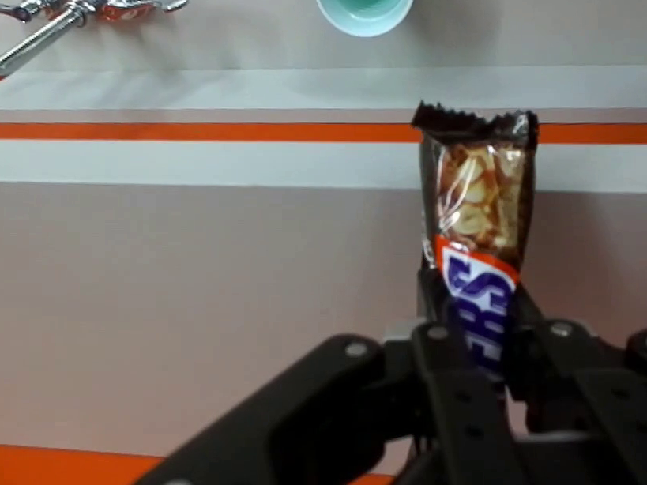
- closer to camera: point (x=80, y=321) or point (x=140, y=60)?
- point (x=80, y=321)
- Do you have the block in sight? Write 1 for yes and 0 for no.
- 0
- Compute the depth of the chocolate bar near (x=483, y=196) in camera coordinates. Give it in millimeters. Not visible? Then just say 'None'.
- ~143 mm
